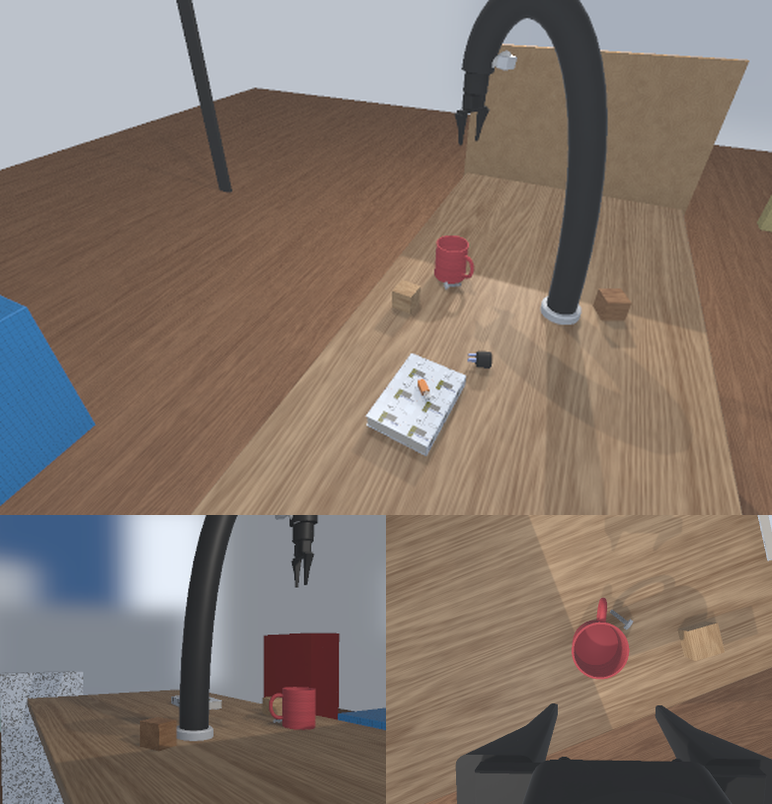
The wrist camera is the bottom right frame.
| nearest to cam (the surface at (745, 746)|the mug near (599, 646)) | the mug near (599, 646) |
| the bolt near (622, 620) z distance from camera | 50.1 cm |
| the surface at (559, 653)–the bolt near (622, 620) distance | 12.3 cm |
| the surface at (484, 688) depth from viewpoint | 53.1 cm |
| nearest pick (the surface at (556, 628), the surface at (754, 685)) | the surface at (556, 628) |
